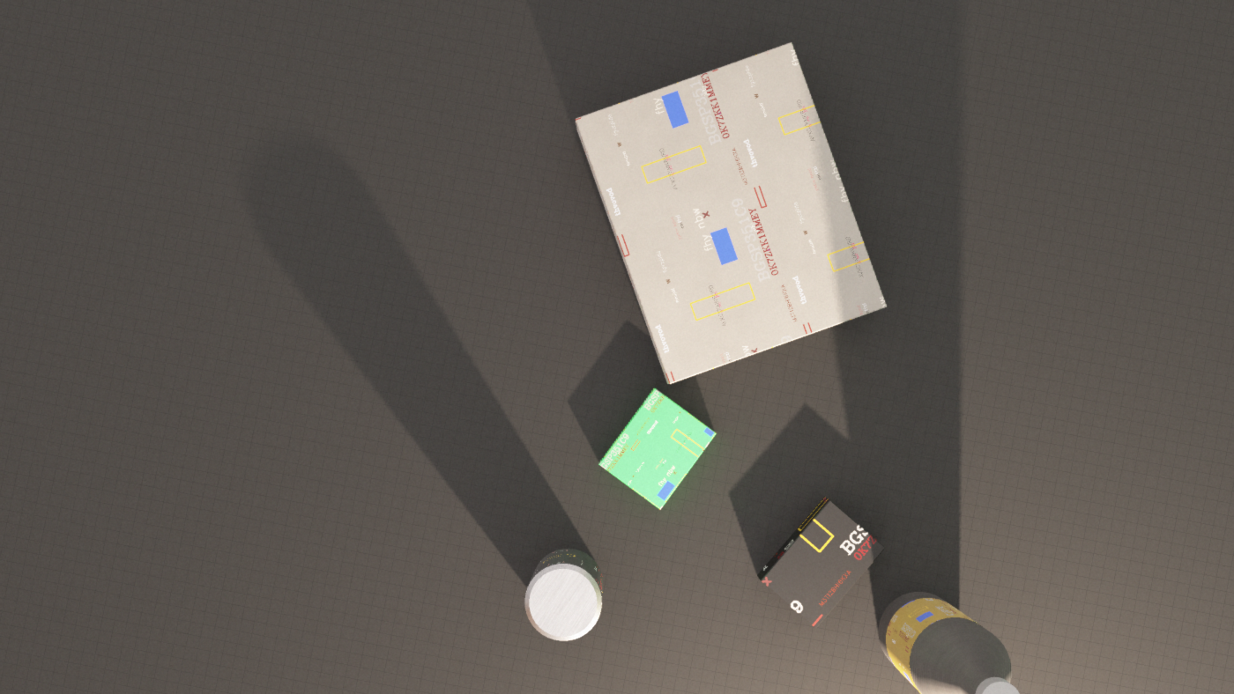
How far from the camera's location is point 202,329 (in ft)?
4.630

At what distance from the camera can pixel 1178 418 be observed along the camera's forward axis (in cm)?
140.9

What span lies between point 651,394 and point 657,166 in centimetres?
20.9

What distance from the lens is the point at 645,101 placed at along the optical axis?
135.3cm

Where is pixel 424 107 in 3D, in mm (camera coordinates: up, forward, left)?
(226, 1415, 181)

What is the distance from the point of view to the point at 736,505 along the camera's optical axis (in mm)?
1408

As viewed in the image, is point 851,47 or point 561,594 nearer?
point 561,594

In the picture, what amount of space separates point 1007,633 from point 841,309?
34.8 centimetres

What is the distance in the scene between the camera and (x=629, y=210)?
1.351m

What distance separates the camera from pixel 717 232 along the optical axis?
4.430 ft

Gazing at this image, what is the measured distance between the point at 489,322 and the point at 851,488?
372mm

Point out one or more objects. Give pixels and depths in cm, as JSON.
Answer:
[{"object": "box", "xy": [657, 448], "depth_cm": 138.4}]

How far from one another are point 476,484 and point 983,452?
475 millimetres

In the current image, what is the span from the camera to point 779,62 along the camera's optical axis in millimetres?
1353

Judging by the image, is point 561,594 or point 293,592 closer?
point 561,594

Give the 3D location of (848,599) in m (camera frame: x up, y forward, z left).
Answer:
(-0.236, 1.406, -0.216)

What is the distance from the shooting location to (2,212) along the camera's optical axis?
4.638ft
